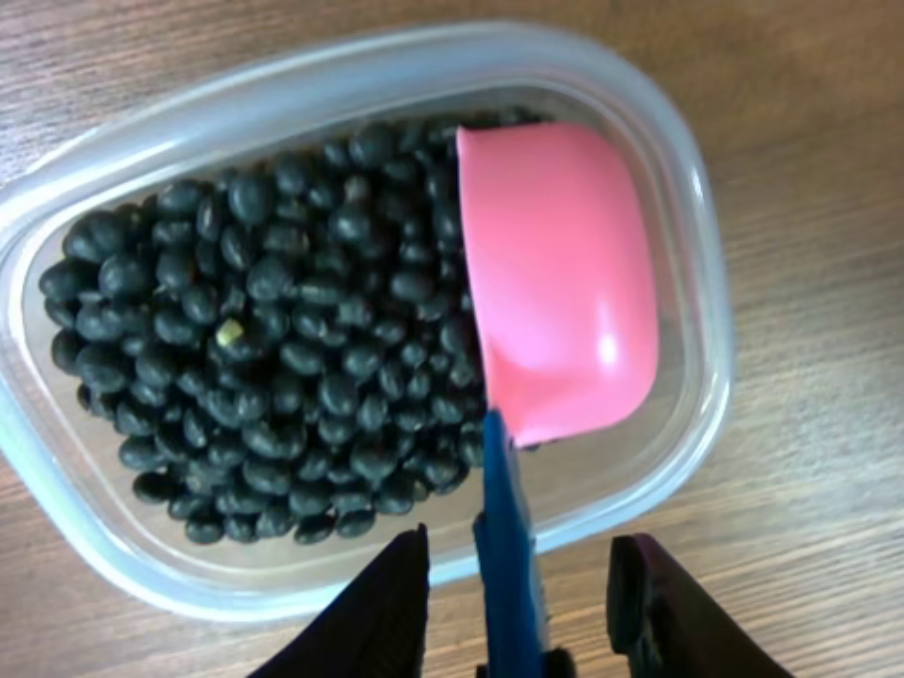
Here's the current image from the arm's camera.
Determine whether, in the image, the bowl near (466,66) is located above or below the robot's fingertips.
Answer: above
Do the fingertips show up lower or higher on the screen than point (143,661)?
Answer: higher
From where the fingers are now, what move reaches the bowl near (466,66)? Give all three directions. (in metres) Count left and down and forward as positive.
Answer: 0.012, -0.070, 0.052
